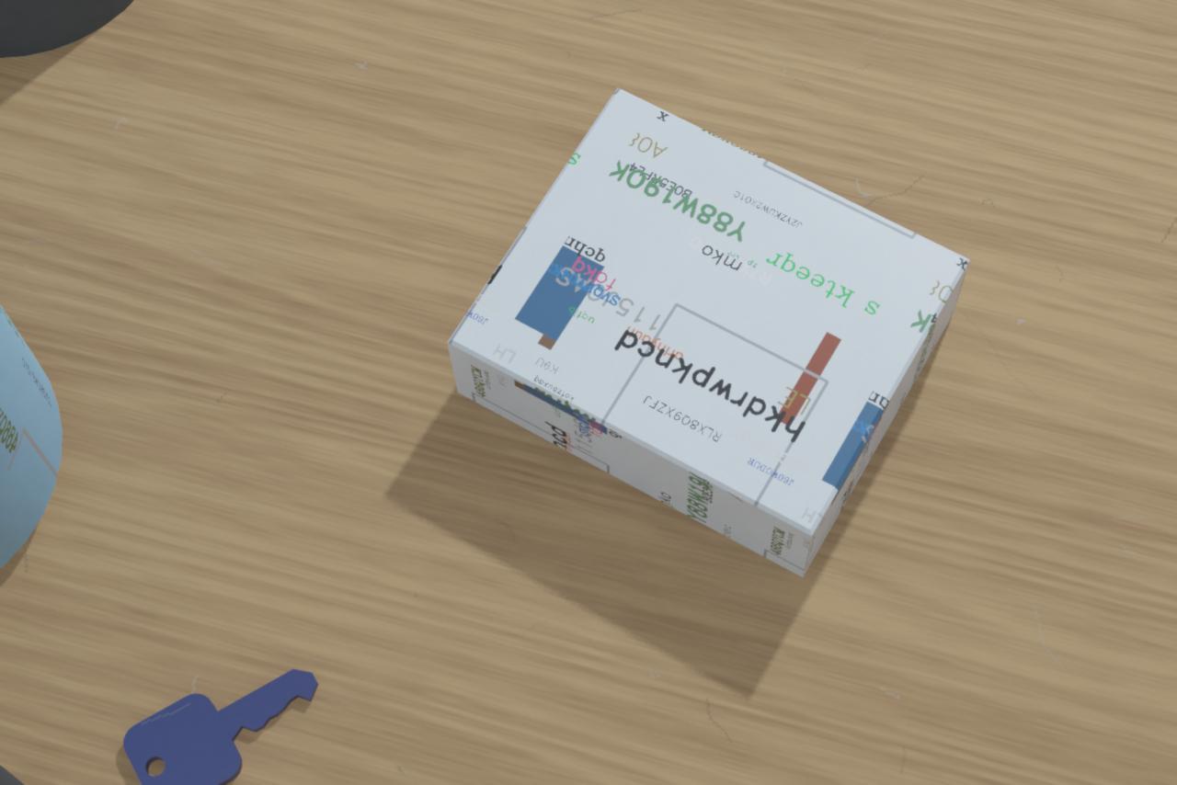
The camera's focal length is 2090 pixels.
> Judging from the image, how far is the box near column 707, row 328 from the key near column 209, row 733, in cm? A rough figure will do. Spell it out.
Thirteen centimetres.
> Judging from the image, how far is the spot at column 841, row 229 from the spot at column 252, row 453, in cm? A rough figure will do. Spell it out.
Fourteen centimetres.
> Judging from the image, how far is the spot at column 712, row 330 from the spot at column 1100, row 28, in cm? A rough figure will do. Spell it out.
Thirteen centimetres.
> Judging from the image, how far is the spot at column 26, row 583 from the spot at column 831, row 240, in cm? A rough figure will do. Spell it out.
Eighteen centimetres.
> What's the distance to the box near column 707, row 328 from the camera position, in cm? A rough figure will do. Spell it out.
Forty-three centimetres.
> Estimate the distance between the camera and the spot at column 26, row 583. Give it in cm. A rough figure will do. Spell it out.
Forty-four centimetres.
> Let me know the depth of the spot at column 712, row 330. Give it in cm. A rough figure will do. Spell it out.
Forty-three centimetres.
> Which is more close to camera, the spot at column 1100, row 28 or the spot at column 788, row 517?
The spot at column 788, row 517.
